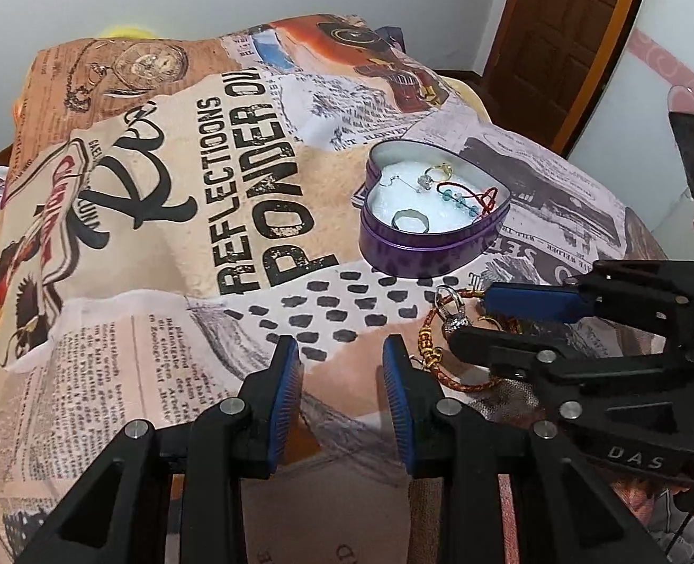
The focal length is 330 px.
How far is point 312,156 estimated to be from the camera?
0.234 metres

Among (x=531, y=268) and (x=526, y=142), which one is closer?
(x=531, y=268)

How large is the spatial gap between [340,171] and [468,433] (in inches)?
8.35

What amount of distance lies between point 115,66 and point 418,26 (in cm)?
165.5

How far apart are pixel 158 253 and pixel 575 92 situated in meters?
1.990

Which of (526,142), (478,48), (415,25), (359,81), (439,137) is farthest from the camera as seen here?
(478,48)

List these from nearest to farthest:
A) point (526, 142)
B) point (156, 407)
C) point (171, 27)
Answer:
point (156, 407) < point (526, 142) < point (171, 27)

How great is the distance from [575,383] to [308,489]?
0.320ft

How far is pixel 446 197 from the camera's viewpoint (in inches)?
7.81

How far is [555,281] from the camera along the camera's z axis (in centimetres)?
18.4

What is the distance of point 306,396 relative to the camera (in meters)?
0.128

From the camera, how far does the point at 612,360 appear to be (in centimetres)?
8.3

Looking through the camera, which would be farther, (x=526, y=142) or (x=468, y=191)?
(x=526, y=142)

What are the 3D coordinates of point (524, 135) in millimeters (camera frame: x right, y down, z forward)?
(1118, -897, 1662)

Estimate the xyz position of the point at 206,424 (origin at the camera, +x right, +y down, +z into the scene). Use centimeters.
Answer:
(-3.4, 3.5, 6.9)

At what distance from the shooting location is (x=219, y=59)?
16.91 inches

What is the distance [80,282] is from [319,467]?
15.3cm

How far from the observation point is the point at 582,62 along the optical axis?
1.083 m

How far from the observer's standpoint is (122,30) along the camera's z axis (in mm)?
703

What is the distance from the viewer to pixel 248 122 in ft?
0.812

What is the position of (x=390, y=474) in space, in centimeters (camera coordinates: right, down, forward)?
(1.7, 7.3, 10.7)

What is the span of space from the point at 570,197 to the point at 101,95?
581mm

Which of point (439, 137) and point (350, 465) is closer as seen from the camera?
point (350, 465)
